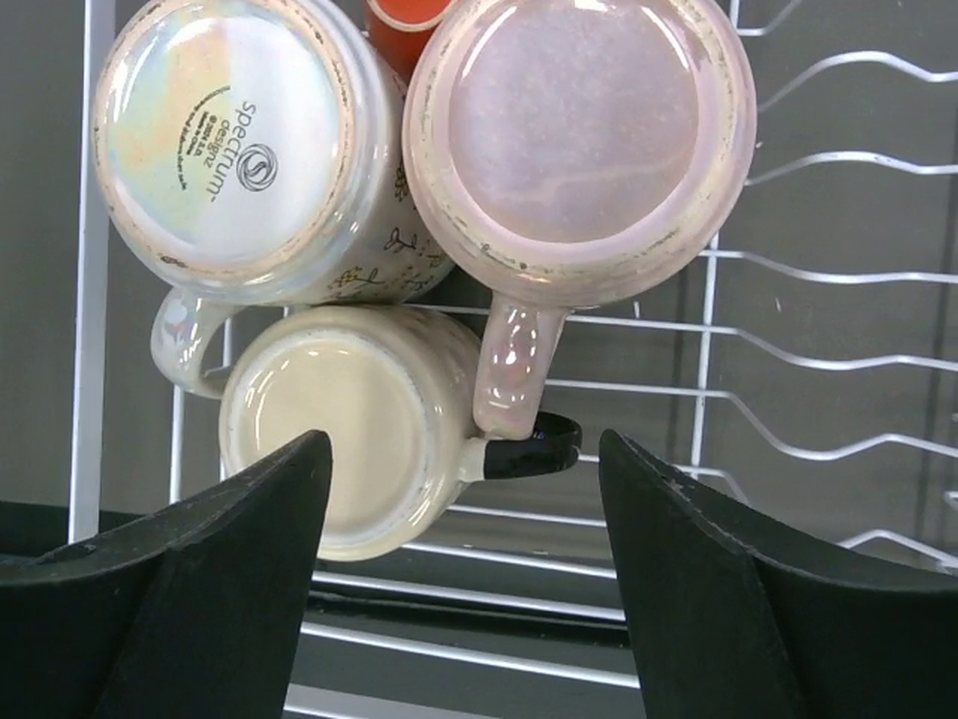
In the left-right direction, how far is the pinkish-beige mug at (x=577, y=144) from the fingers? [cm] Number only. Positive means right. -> 2.7
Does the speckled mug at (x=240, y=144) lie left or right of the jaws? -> left
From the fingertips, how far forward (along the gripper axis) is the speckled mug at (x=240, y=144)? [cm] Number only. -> 6.2
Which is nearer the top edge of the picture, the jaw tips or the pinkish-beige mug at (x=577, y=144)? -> the pinkish-beige mug at (x=577, y=144)
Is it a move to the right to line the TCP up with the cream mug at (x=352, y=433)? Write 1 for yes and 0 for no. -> 0
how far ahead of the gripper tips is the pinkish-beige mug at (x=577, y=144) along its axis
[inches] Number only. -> 1.9
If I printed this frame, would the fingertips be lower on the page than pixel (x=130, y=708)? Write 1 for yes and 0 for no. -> 0
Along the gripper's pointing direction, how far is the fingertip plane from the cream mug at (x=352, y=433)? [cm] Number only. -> 2.2
